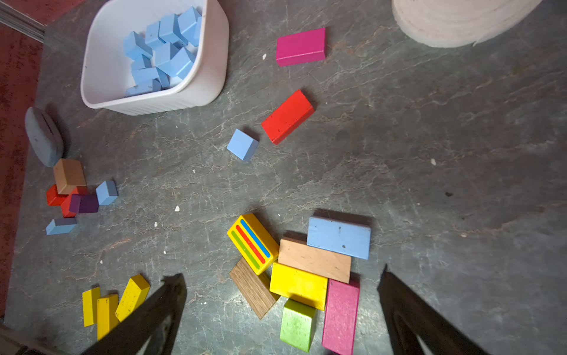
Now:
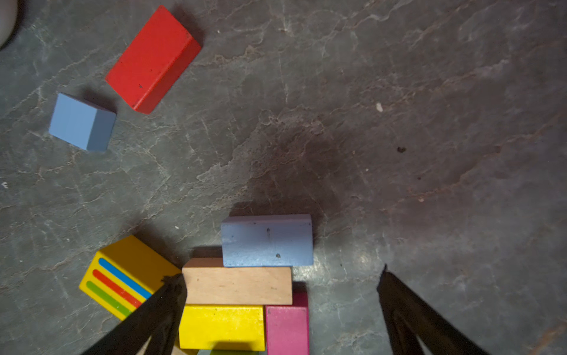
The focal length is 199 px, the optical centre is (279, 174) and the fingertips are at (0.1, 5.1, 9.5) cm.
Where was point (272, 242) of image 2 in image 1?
[341, 237]
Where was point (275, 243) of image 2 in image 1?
[342, 238]
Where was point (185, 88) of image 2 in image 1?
[300, 133]
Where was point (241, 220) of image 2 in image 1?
[322, 218]
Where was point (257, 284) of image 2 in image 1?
[326, 262]
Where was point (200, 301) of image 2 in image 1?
[287, 263]
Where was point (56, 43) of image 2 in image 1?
[236, 102]
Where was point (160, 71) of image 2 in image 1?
[290, 123]
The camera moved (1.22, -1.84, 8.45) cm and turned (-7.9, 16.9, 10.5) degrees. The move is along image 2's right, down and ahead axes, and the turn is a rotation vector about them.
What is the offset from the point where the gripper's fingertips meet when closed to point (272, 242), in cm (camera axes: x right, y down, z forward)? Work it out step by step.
Match in image 1: (341, 237)
Lens distortion: small
Corrected for the turn = (341, 237) rotated by (7.9, -16.9, -10.5) degrees = (287, 199)
Shift in y = 199 − 242 = -43 px
Pixels from centre = 199 − 174 = 25 px
Depth = (focal length × move down − pixels from centre × move ahead) ÷ shift = (199 × (-1.84) − 25 × 8.45) ÷ (-43) = (-366.16 − 211.25) ÷ (-43) = -577.41 ÷ (-43) = 13.4 cm
Right of the camera ≈ -0.5 cm
Down from the camera ≈ 4.3 cm
Offset = (right, down, depth) − fingertips = (-0.5, 4.3, 13.4) − (0.1, 5.1, 9.5) = (-0.6, -0.8, 3.9) cm
Is that point where the fingertips would close? no
